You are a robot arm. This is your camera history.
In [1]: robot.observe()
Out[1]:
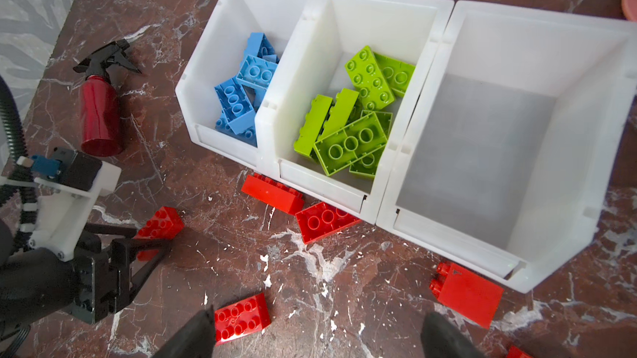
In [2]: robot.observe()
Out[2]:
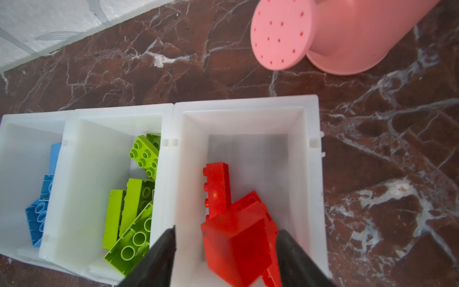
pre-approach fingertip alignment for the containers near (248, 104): 0.9 in to the right / 2.2 in up.
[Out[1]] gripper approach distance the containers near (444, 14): 6.8 in.
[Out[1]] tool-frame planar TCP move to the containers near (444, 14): 4.2 in to the right / 4.3 in up.
